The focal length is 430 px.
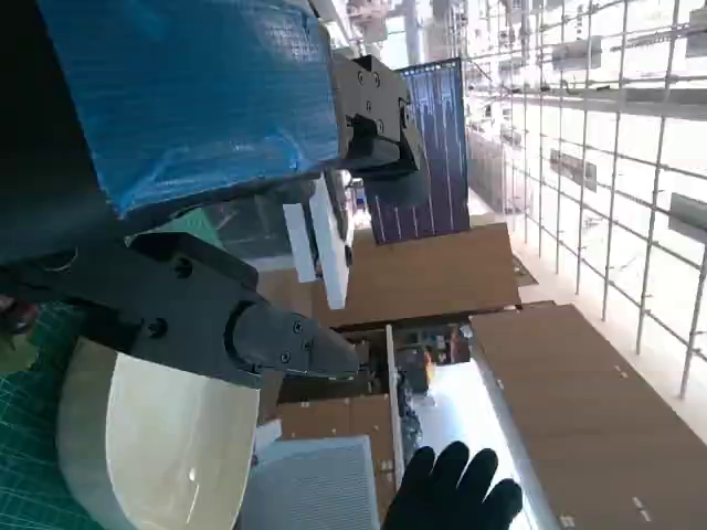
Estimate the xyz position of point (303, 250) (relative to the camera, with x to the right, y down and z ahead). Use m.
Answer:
(-0.163, -0.059, 1.451)

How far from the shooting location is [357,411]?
291.6cm

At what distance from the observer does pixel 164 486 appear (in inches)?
14.29

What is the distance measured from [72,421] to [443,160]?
1450 millimetres

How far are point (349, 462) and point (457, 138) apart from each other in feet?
3.593

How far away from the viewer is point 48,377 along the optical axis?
0.946 ft

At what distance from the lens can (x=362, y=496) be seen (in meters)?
1.130

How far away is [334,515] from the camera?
1127mm

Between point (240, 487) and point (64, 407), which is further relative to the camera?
point (240, 487)

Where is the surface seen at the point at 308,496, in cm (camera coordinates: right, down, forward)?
(-11.5, 60.9, 114.8)

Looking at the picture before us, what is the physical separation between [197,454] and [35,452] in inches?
6.60

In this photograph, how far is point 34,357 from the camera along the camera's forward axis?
0.244m

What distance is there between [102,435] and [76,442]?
0.065 ft

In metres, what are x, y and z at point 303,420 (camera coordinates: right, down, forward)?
(-0.342, 1.068, 3.031)

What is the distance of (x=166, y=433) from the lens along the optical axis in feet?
1.250

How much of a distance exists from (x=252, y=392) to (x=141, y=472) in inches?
5.69

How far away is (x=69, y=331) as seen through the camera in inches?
12.31

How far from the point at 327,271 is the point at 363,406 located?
1.774 metres

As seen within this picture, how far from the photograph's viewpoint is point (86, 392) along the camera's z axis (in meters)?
0.256
